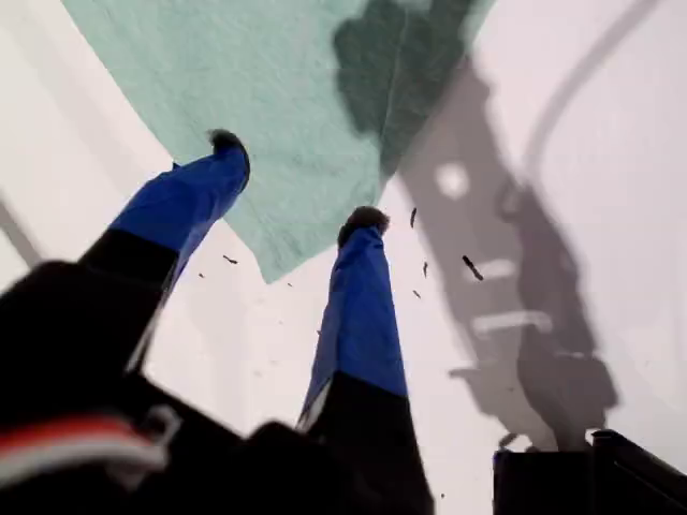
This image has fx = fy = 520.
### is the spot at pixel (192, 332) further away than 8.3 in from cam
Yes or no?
Yes

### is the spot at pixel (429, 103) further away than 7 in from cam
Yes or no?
Yes

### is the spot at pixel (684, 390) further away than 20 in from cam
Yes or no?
No

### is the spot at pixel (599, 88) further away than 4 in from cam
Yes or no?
Yes

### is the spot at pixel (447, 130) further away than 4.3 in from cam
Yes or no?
Yes

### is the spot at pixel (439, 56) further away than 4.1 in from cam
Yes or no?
Yes

